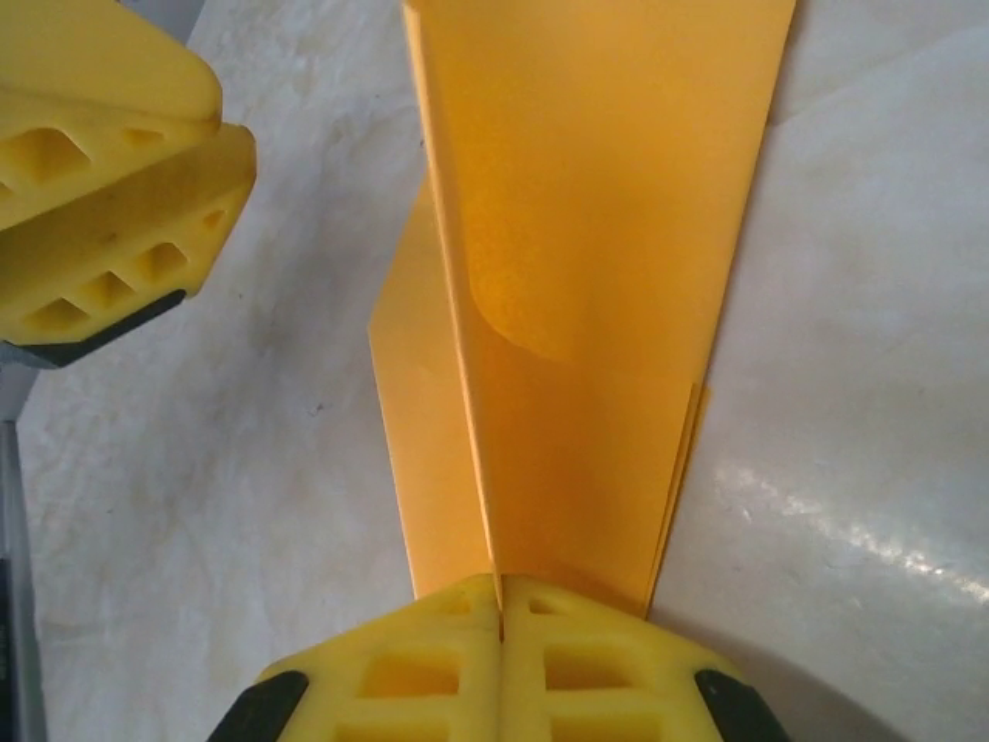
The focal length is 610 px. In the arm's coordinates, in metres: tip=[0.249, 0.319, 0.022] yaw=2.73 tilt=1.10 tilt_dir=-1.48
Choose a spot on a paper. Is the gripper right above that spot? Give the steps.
Paper: at (587, 234)
Spot straight below the gripper: (550, 611)
Error right in the image ≈ 0.019 m
Error up in the image ≈ 0.064 m
Image right, in the arm's axes = (cos(yaw), sin(yaw)) = (cos(2.73), sin(2.73)) = (-0.916, 0.400)
Image up, in the arm's axes = (-sin(yaw), cos(yaw)) = (-0.400, -0.916)
Move = error right * image right + error up * image up = 0.019 * (-0.916, 0.400) + 0.064 * (-0.400, -0.916) = (-0.043, -0.051) m
Target = tip + move = (0.249, 0.319) + (-0.043, -0.051) = (0.206, 0.268) m
Distance to move = sqrt((-0.043)^2 + (-0.051)^2) = 0.067 m
Lined up (within 0.02 m)? 0.067 >= 0.02, so no
